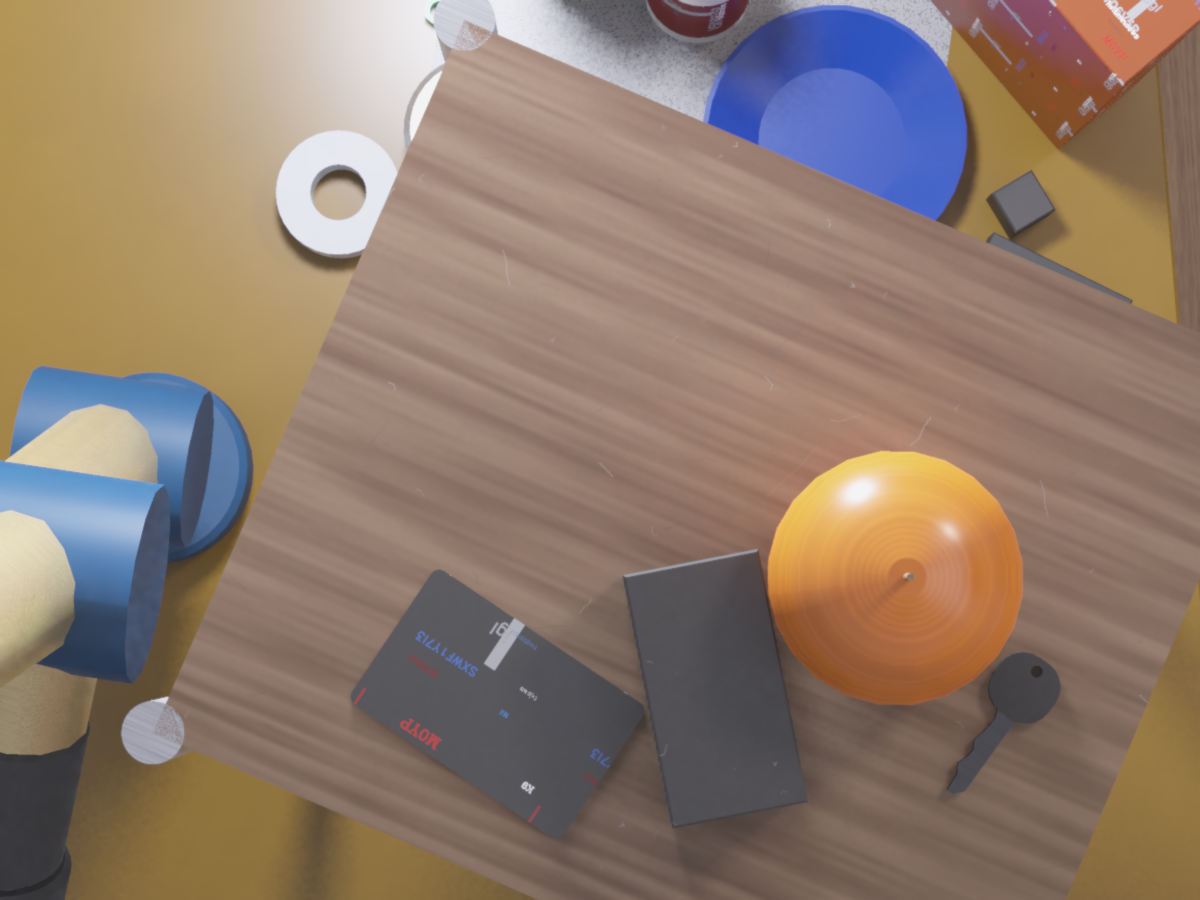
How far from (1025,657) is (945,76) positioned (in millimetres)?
689

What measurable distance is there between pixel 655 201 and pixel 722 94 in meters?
0.631

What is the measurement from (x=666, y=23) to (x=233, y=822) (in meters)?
0.512

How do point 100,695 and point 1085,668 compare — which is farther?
point 100,695

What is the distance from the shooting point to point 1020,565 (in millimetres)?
883

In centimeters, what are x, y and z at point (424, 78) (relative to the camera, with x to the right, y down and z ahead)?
(-9.8, -20.8, 154.6)

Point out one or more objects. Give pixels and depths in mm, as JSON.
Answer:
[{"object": "plate", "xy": [848, 103], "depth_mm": 1573}]

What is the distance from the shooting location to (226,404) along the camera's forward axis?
1.558 m

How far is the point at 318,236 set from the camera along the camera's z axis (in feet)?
5.099

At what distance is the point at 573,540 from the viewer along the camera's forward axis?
3.064 ft

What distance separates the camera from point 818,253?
0.939m

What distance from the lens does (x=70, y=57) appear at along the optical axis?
1579 millimetres

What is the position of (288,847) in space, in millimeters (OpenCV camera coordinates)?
(-175, 224, 1555)

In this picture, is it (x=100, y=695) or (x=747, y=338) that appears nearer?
(x=747, y=338)

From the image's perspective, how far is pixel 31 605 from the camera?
1.041 m

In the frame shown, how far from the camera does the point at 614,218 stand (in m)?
0.940

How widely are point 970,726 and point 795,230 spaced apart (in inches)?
7.00
